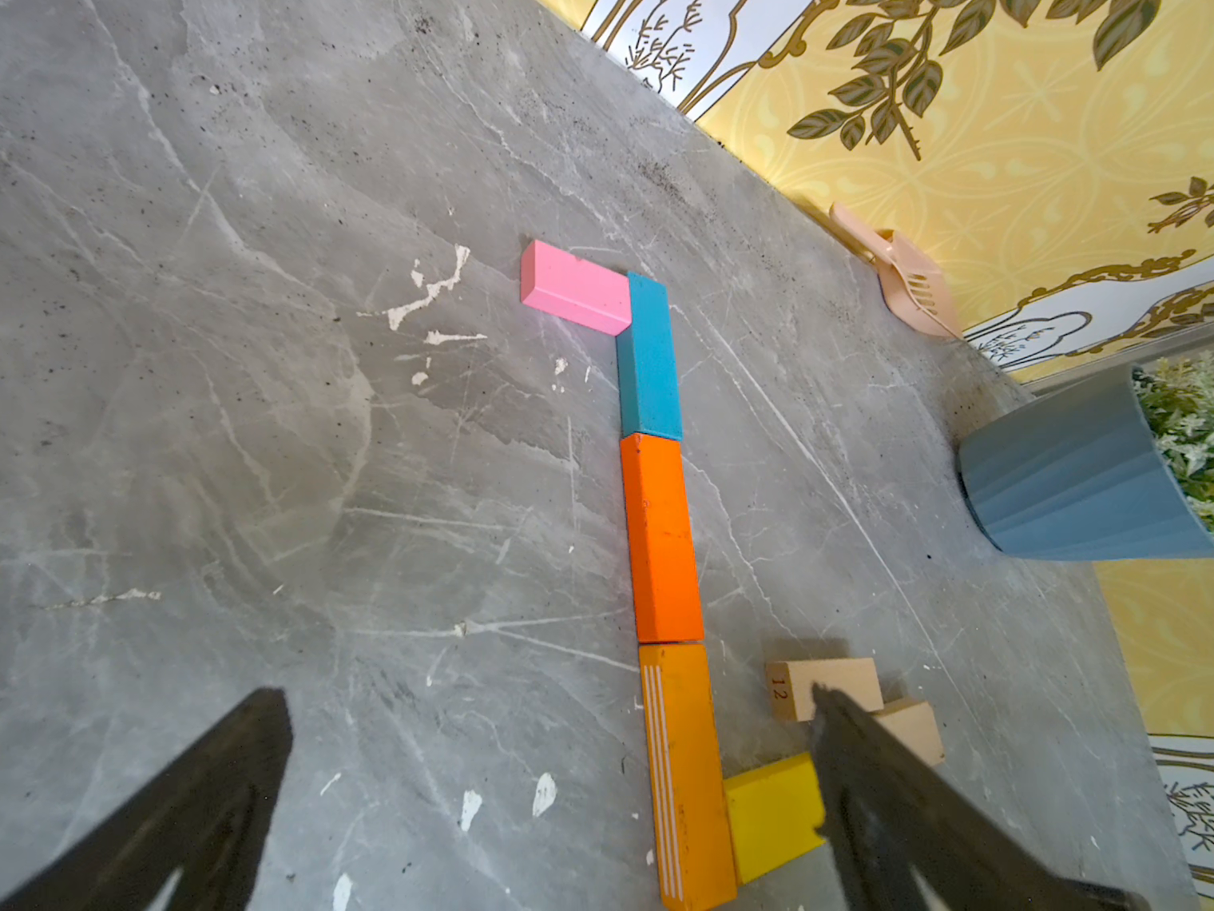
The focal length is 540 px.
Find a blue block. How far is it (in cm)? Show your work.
Location: (644, 346)
Edges: (642, 277), (652, 434)
Size in the image = √((652 − 642)² + (434 − 277)²) = 157 px
Physical size ≈ 8.8 cm
Depth = focal length × physical size / size in the image = 540 × 8.8 / 157 = 30.3 cm
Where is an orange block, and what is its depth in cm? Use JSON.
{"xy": [665, 586], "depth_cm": 24.1}
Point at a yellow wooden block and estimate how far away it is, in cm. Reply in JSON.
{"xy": [771, 796], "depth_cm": 23.3}
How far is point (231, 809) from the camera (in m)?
0.082
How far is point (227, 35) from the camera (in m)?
0.229
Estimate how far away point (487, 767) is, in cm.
19.0
